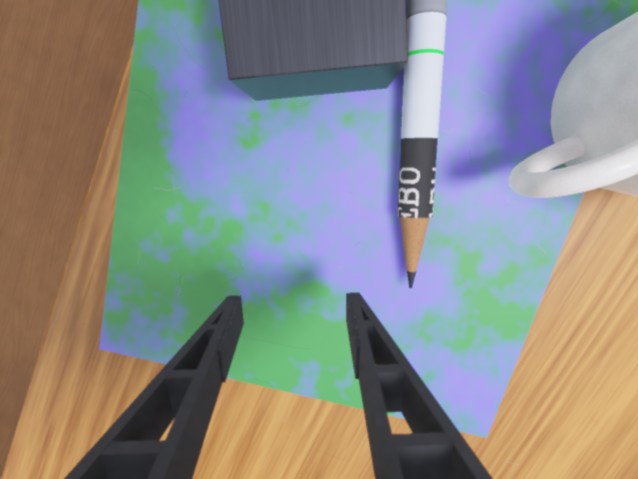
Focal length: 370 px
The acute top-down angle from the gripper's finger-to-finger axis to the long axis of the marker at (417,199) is 89°.
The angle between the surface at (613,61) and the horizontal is 86°.
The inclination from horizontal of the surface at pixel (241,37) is 0°.
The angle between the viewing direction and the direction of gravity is 13°.
